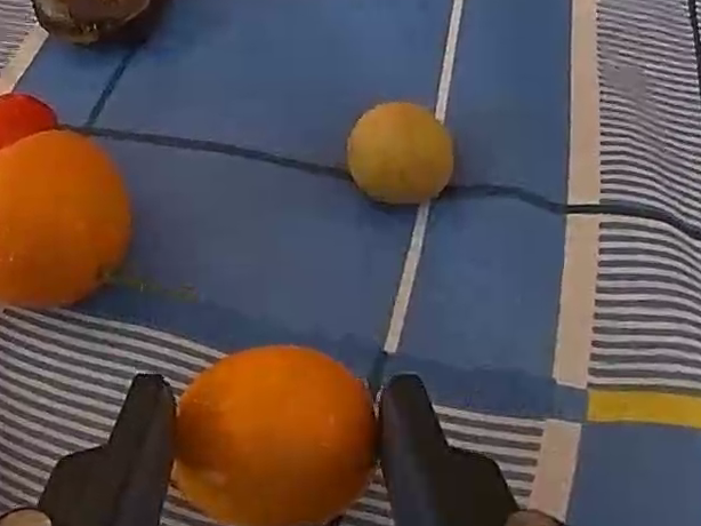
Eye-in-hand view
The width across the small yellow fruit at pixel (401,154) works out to 2.4 centimeters.
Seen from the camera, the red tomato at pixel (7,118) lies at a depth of 17.3 centimeters.
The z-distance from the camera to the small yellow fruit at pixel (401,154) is 15.7 centimeters.
